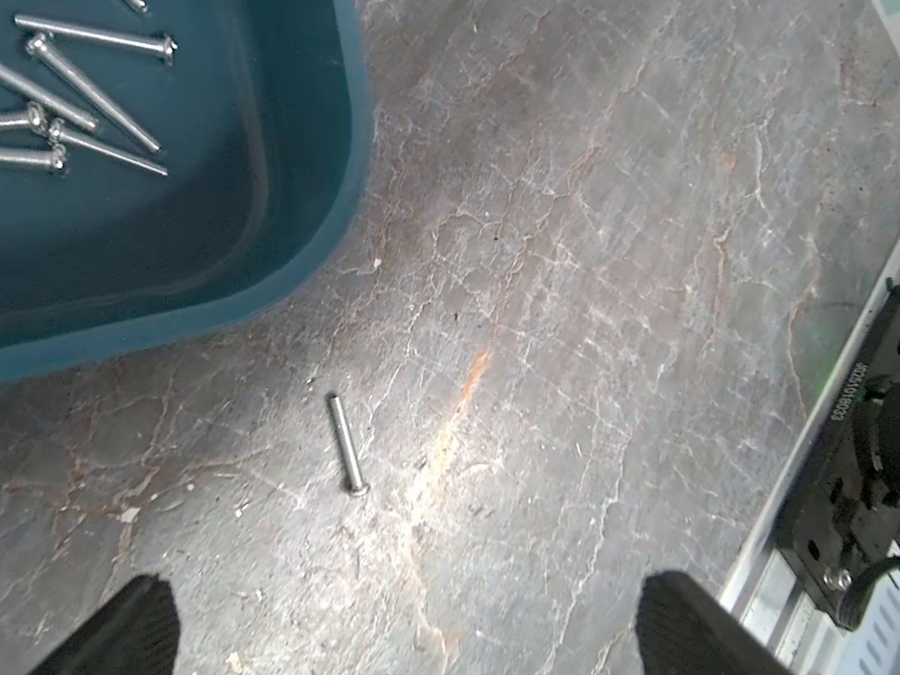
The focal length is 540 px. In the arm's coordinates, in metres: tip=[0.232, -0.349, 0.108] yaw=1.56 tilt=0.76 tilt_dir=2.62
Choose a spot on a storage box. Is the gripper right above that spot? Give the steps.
Storage box: at (338, 80)
Spot straight below the gripper: (281, 513)
Error right in the image ≈ -0.003 m
Error up in the image ≈ 0.108 m
Image right, in the arm's axes = (cos(yaw), sin(yaw)) = (cos(1.56), sin(1.56)) = (0.011, 1.000)
Image up, in the arm's axes = (-sin(yaw), cos(yaw)) = (-1.000, 0.011)
Move = error right × image right + error up × image up = -0.003 × (0.011, 1.000) + 0.108 × (-1.000, 0.011) = (-0.108, -0.002) m
New position = tip + move = (0.232, -0.349) + (-0.108, -0.002) = (0.124, -0.351) m
Length of the move = √((-0.108)² + (-0.002)²) = 0.108 m
Lined up (within 0.02 m)? 0.108 ≥ 0.02, so no
